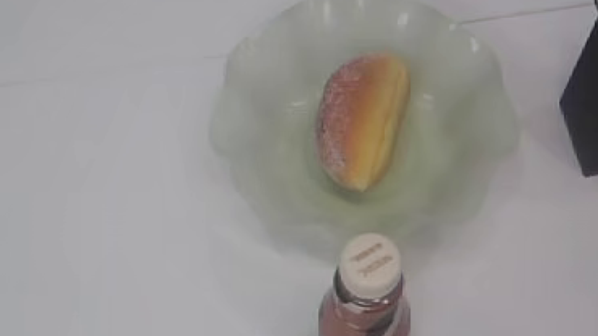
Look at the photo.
<question>Estimate the bread's real width, not how big it looks in the image.
A) 57 mm B) 104 mm</question>
<answer>A</answer>
<question>Distance between the plate located at 458,131 and the bread located at 364,100 please
A) 47 mm B) 86 mm</question>
<answer>B</answer>
